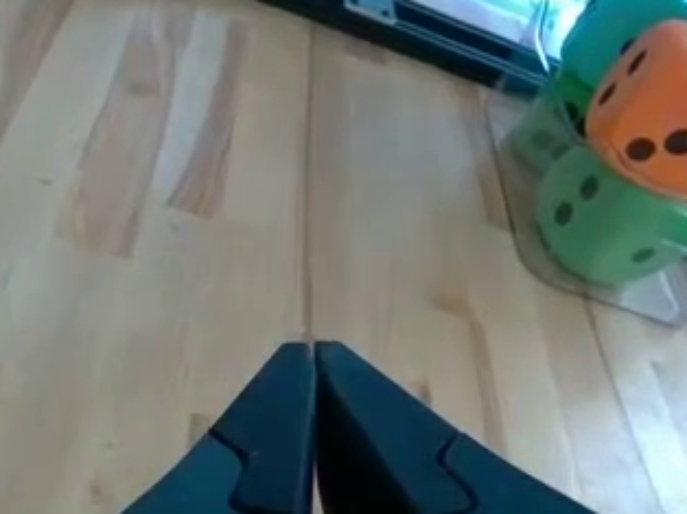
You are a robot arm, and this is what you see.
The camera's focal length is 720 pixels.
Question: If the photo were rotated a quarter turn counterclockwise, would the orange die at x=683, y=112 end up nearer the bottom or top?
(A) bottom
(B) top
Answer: (B) top

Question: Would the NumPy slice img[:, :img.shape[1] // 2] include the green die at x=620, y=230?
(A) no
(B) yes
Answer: (A) no

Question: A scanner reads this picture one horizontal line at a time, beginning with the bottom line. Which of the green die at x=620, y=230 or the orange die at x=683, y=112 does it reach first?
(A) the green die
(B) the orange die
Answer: (A) the green die

